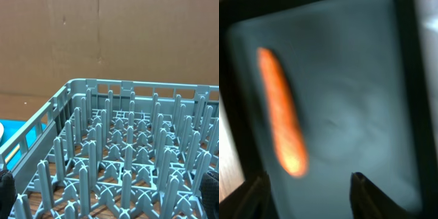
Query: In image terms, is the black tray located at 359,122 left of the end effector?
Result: no
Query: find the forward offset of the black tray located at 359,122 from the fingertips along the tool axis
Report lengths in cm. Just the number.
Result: 11.6
